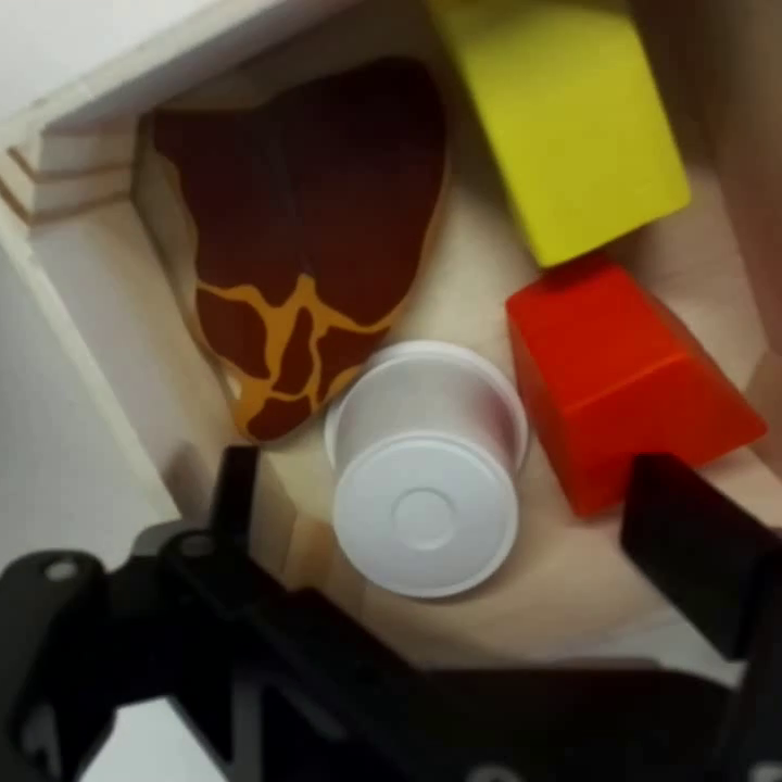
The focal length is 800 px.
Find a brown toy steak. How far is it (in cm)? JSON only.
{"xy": [307, 207], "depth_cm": 17.1}
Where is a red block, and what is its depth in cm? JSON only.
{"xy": [625, 386], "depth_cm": 14.9}
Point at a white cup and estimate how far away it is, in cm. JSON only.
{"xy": [425, 515], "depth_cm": 15.8}
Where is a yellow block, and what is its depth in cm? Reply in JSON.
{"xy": [570, 130], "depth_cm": 14.7}
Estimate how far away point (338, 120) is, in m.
0.166
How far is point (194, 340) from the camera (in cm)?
19.4
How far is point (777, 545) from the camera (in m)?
0.121
